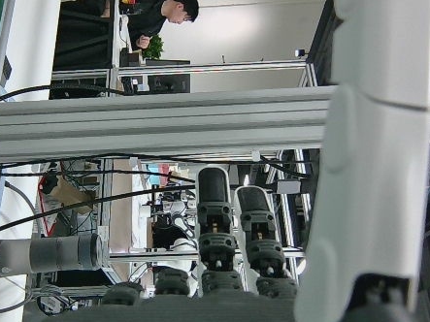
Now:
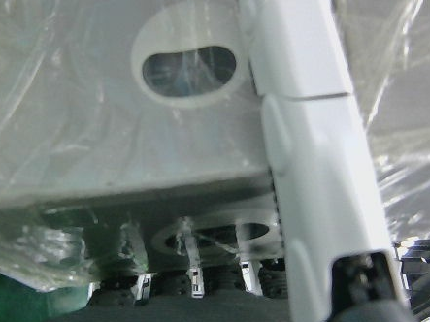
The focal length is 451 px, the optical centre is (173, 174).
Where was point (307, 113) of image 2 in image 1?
moved
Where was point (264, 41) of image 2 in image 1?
moved
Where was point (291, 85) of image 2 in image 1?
moved
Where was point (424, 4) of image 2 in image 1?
out of view
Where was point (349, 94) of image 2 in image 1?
moved
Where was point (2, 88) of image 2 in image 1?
out of view
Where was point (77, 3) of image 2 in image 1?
out of view
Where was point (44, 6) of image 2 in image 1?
out of view
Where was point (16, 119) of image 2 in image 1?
out of view
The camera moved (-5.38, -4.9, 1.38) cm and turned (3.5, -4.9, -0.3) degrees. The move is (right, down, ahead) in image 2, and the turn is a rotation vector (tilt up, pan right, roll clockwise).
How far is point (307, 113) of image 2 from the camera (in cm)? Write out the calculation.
Same point in image 1: it moved, so can't triangulate
Estimated depth ≈ 8.0 cm
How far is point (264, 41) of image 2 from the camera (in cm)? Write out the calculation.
Same point in image 1: it moved, so can't triangulate
Estimated depth ≈ 8.8 cm
